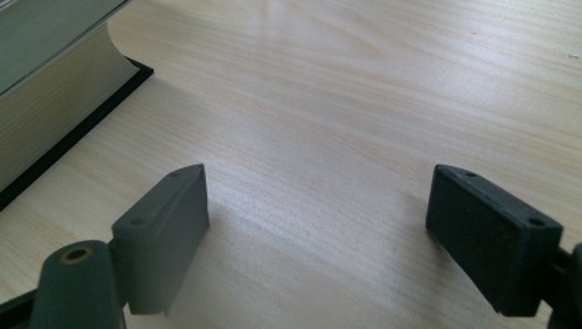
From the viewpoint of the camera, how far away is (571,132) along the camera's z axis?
0.396 ft

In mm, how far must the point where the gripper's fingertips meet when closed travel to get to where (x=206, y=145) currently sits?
45

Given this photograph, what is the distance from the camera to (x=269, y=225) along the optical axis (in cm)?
10.3

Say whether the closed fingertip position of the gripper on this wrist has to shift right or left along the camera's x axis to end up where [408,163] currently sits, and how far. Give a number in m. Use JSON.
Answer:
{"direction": "right", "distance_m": 0.036}

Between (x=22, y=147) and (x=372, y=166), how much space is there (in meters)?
0.128

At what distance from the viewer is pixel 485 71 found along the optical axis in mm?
138

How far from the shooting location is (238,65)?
0.141 m

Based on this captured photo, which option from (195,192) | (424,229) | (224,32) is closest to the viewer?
(195,192)

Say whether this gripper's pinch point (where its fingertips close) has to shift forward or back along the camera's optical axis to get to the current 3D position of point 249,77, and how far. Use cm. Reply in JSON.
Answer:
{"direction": "forward", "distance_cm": 2.5}

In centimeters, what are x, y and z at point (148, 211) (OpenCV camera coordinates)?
(-3.1, 1.0, 6.4)

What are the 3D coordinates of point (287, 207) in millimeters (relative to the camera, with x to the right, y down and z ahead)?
(-1, 16, 106)

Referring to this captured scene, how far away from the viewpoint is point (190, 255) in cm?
7.8

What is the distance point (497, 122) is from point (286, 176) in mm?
91

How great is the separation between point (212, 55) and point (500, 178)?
135 mm

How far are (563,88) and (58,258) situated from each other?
19.0cm

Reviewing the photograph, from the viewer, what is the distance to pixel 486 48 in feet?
0.477

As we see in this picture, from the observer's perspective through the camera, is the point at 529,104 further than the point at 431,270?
Yes

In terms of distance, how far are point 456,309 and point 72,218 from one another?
0.131m

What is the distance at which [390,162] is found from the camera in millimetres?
115

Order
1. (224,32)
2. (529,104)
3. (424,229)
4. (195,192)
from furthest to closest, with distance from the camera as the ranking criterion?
(224,32) > (529,104) > (424,229) > (195,192)

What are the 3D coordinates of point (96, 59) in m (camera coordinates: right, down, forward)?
(-0.076, -0.041, 0.117)

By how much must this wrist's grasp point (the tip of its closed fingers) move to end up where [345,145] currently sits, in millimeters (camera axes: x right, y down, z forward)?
(13, -14, 6)

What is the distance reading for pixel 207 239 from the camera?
0.101 metres

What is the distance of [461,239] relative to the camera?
0.075 m

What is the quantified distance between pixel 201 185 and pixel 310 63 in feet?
0.280
